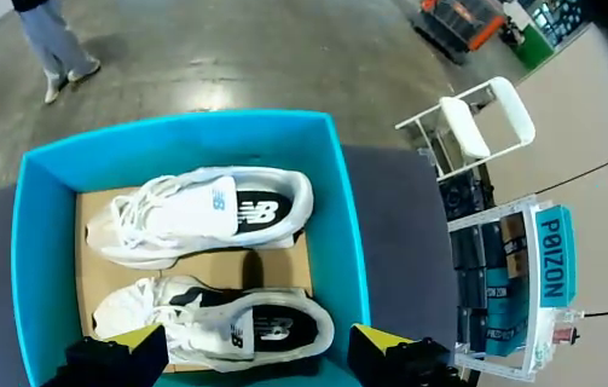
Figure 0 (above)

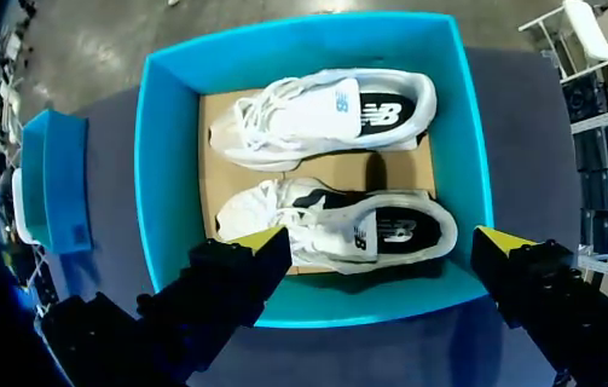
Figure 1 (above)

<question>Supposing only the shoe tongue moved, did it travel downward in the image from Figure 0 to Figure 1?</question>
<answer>No.</answer>
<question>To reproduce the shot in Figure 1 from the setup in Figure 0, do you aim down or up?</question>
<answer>Down.</answer>
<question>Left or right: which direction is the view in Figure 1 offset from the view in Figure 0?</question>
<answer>Left.</answer>
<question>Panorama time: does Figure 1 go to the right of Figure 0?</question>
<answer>No.</answer>
